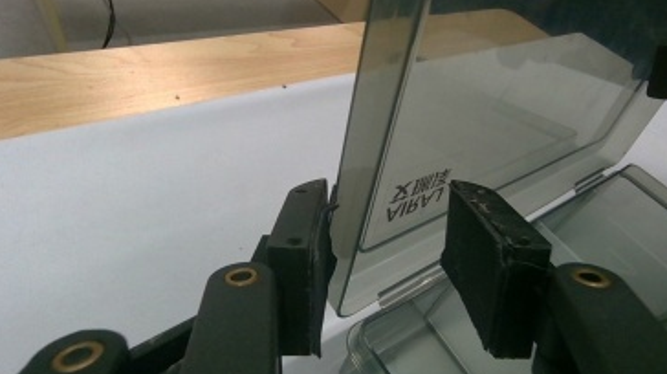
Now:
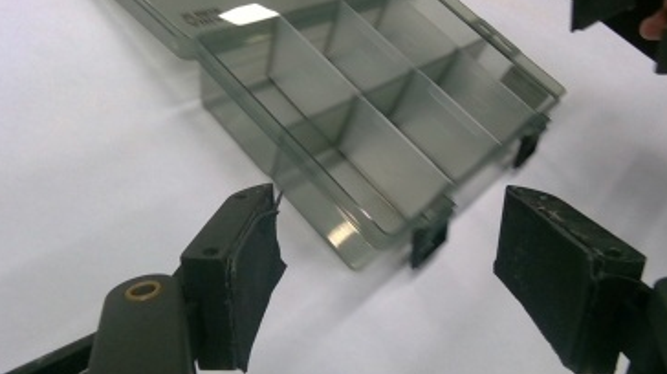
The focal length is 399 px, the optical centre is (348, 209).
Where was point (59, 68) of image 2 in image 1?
[153, 327]
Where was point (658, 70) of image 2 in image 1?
moved
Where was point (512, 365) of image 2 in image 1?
out of view
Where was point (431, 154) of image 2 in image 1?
out of view
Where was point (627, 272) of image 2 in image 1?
on the gripper
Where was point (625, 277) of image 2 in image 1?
on the gripper
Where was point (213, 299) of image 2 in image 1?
on the gripper
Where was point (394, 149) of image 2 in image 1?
out of view
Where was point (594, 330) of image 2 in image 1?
on the gripper
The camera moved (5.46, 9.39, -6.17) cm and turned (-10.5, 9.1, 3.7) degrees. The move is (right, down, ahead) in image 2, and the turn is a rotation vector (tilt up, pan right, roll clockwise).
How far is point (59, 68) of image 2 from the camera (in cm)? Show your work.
In image 1: (153, 327)
Lens distortion: small
With the camera's turn undone = (153, 327) rotated by (10.5, -9.1, -3.7) degrees = (84, 273)
Disparity in y = 273 - 68 = 205 px
Pixels from centre = 273 - 209 = 64 px
Depth = (focal length * move down - pixels from centre * move ahead) / disparity = (399 * 9.39 - 64 * (-6.17)) / 205 = (3746.61 - (-394.88)) / 205 = 4141.49 / 205 = 20.2 cm
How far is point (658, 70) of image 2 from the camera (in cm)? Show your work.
In image 1: it moved, so can't triangulate
Estimated depth ~ 18.4 cm
